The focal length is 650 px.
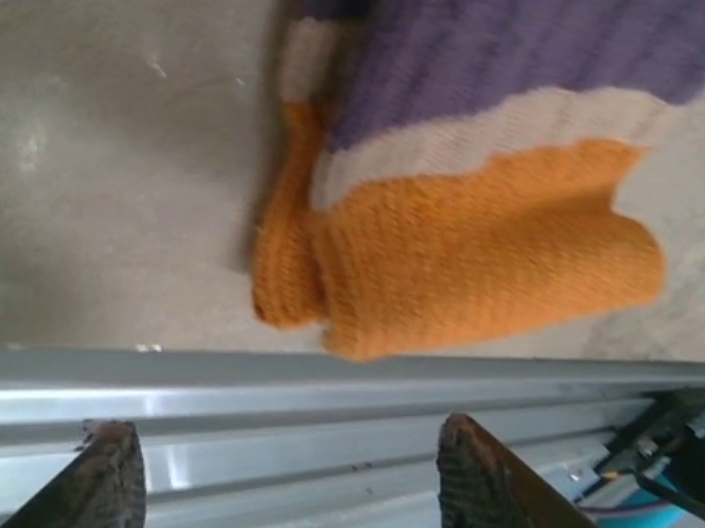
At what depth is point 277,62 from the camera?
0.09m

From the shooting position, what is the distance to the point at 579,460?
0.40 meters

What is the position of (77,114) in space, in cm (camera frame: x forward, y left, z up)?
(7.5, 3.4, 1.8)

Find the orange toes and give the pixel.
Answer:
(487, 249)

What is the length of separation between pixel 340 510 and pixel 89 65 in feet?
0.65

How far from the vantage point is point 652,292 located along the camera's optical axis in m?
0.14

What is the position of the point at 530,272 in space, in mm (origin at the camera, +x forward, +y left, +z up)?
(122, -32, -1)

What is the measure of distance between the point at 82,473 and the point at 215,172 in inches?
1.76

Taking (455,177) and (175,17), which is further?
(455,177)

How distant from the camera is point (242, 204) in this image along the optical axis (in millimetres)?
102

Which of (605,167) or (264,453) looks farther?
(264,453)

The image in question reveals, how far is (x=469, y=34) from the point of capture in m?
0.08

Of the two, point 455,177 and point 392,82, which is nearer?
point 392,82

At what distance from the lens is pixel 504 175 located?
114 millimetres

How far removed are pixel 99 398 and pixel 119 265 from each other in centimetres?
3.5

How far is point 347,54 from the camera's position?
0.277 feet

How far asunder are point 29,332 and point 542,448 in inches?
11.42

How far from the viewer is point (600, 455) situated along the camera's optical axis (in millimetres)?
419
